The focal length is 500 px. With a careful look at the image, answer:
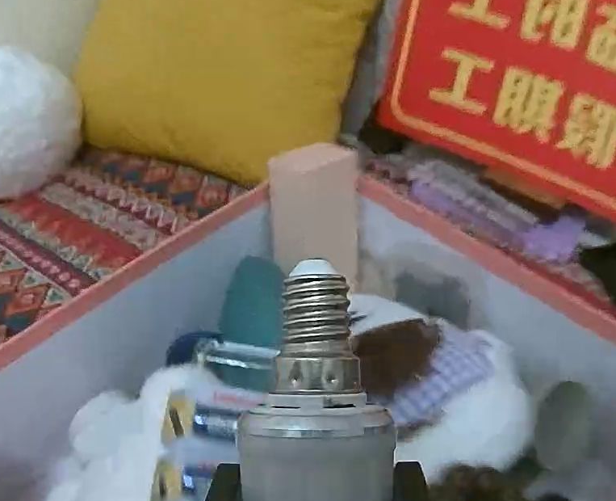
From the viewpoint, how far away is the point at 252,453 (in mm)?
97

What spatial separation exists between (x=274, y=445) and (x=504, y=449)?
0.185m

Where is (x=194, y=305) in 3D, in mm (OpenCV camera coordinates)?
(-75, 35, 330)

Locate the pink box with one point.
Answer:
(2, 372)

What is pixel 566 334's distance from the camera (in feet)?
0.870

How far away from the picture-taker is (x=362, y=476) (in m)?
0.093

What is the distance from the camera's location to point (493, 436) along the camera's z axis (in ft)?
0.766

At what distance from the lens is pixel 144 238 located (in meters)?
0.473

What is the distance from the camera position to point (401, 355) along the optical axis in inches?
9.86

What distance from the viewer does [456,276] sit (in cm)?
31.8

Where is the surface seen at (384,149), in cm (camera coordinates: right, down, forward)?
(9.4, -12.7, 63.0)

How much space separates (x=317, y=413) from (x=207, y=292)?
0.246 metres

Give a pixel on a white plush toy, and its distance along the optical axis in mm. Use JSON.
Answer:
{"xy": [472, 397], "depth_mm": 242}

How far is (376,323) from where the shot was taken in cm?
28.1
